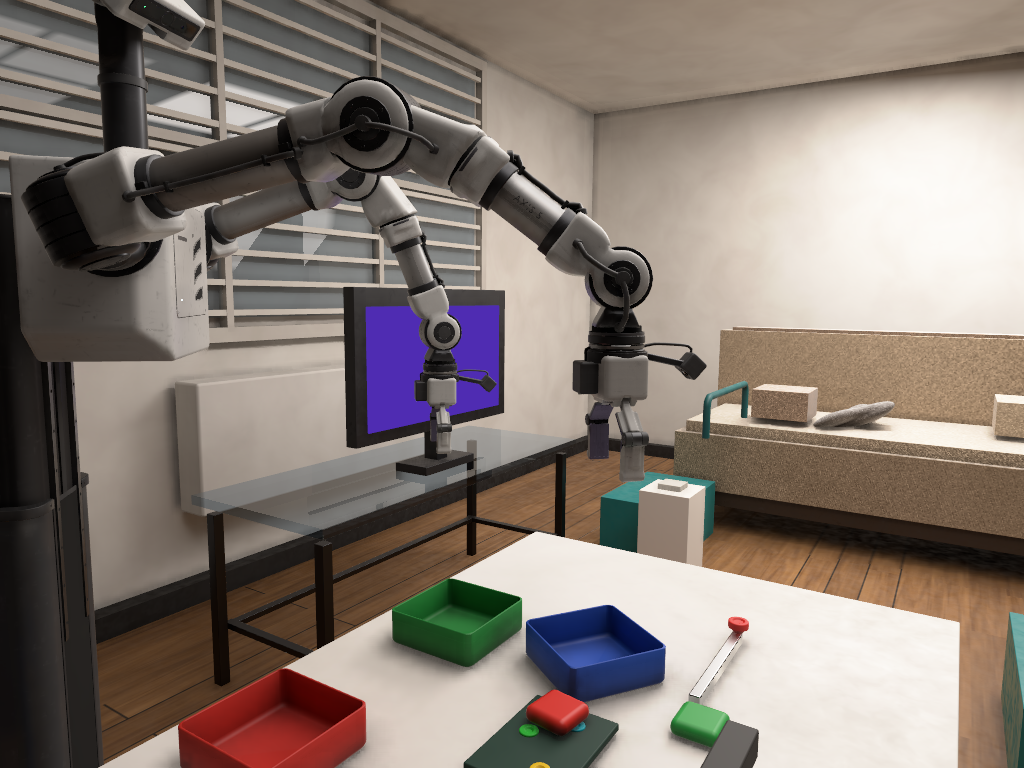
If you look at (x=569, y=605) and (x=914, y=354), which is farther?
(x=914, y=354)

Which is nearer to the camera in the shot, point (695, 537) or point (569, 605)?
point (569, 605)

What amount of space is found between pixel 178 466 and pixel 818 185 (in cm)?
426.6

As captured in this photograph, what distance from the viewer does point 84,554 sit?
1.156m

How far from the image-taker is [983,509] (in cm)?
308.9

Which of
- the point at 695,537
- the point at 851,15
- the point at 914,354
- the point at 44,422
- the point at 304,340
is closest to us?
the point at 44,422

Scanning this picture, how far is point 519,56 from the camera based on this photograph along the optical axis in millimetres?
4258

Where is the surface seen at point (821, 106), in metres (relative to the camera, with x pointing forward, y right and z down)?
(4.700, 2.069, -1.855)

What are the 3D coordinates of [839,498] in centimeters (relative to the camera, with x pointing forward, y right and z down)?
(340.2, 158.5, 55.4)

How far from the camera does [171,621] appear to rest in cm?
266.9

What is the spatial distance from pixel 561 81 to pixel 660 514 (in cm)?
315.9

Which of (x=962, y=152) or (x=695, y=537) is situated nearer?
(x=695, y=537)

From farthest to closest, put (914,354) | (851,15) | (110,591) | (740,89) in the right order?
(740,89) → (914,354) → (851,15) → (110,591)

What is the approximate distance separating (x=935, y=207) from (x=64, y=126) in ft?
15.217

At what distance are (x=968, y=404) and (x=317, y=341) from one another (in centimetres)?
338.8

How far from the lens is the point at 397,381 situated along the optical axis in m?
2.316

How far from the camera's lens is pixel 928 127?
172.77 inches

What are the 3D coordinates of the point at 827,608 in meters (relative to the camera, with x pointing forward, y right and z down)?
(1.039, 0.467, 0.332)

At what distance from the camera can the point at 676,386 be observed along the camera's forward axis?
543.4 centimetres

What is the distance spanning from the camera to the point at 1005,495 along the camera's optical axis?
304.0 centimetres

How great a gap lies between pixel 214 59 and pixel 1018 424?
3.858 metres

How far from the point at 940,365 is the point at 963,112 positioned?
5.552ft

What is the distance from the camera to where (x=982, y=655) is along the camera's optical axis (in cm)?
246.4
